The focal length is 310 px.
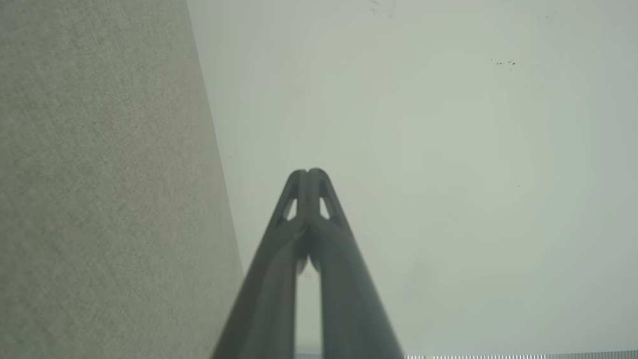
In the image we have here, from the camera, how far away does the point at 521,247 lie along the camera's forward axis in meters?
0.759

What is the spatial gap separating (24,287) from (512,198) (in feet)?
2.601

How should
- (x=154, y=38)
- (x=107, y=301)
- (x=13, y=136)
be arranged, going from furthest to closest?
(x=154, y=38), (x=107, y=301), (x=13, y=136)

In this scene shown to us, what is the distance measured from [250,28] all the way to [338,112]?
22.8 cm

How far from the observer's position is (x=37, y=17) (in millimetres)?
146

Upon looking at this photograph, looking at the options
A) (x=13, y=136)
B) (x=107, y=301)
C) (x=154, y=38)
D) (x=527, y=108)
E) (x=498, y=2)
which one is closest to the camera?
(x=13, y=136)

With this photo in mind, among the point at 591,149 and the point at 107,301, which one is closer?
the point at 107,301

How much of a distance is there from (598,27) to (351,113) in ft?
1.485

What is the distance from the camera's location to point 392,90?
1.963 feet

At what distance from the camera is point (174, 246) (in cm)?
29.7

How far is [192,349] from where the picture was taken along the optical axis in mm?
346

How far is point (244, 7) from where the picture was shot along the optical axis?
50.8 centimetres

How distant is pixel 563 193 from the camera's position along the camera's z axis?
67.7cm

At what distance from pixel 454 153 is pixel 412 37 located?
0.271 m

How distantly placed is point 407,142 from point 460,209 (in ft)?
0.687

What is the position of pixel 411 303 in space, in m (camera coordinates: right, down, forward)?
(0.251, 0.333, 0.872)

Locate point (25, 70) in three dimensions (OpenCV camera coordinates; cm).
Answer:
(-14.3, -5.2, 14.3)

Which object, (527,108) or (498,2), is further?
(527,108)

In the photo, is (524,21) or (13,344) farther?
(524,21)

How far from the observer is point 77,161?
179mm

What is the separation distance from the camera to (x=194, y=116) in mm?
341

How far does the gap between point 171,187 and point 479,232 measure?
698mm

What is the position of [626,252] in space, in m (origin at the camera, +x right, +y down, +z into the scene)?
(0.746, 0.179, 0.741)
